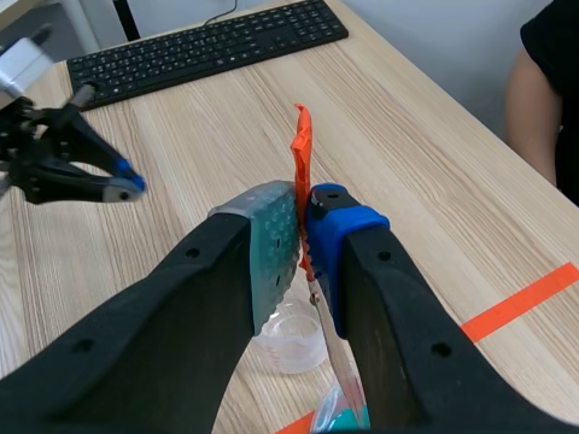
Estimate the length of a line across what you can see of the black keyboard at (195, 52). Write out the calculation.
Real size ≈ 41.7 cm
Endpoints: (71, 87), (335, 15)
Size in pixels = √((335 - 71)² + (87 - 15)²) = 274 px
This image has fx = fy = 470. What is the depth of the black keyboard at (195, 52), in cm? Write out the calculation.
Depth = focal length × real size / size in pixels = 470 × 41.7 / 274 = 71.5 cm
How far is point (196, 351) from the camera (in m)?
0.083
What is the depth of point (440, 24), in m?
0.877
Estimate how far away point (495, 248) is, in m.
0.506
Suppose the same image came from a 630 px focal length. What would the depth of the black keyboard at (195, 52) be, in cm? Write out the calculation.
Depth = focal length × real size / size in pixels = 630 × 41.7 / 274 = 95.9 cm
